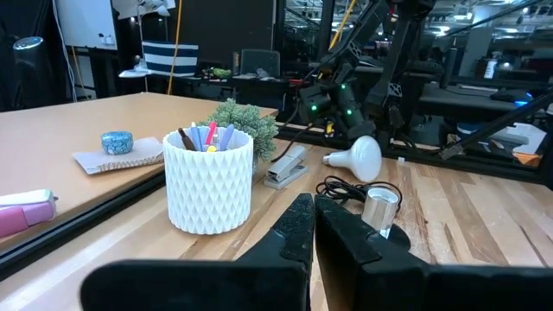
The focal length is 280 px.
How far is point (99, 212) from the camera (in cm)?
39.2
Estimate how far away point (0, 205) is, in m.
0.362
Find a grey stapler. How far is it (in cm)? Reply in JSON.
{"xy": [287, 169], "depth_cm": 53.6}
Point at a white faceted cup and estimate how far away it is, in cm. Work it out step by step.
Position in the image: (208, 176)
Opposite edges: (166, 183), (250, 181)
Size in pixels = √((250 − 166)² + (183 − 181)²) = 84 px
Actual size ≈ 10.9 cm
Depth = focal length × actual size / size in pixels = 280 × 10.9 / 84 = 36.3 cm
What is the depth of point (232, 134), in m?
0.413
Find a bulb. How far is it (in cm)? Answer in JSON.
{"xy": [359, 159], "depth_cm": 54.6}
